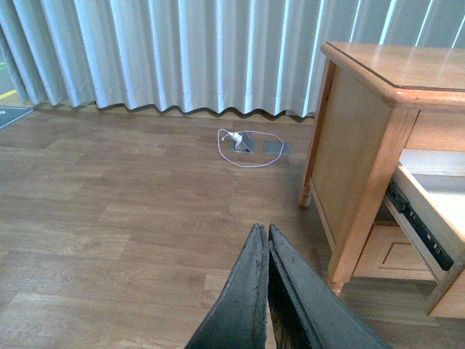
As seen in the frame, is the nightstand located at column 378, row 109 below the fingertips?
No
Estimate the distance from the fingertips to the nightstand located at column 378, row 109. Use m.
About 0.413 m
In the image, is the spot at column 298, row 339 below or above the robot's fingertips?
Below
